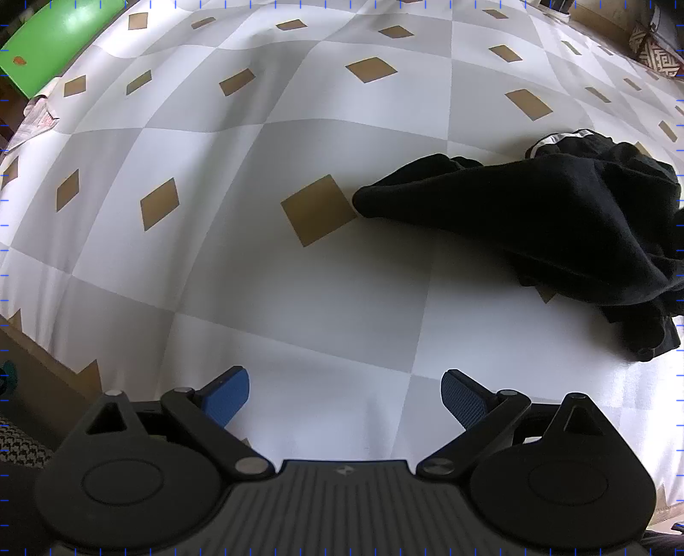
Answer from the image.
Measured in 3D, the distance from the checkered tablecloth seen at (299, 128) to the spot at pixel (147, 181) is 6.6 inches.
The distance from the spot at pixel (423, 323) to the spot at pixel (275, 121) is 8.8 inches.
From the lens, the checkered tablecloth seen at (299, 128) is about 9.8 inches away.
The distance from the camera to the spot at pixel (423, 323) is 7.5 inches.
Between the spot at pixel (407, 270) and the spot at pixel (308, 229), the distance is 2.8 inches.
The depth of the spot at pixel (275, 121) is 10.2 inches.
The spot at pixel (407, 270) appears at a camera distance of 7.9 inches.
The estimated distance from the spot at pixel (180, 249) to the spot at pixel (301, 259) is 4.3 inches.
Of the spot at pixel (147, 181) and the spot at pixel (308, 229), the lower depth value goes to the spot at pixel (308, 229).
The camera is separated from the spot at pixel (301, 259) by 8.2 inches.
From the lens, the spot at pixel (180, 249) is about 9.2 inches away.
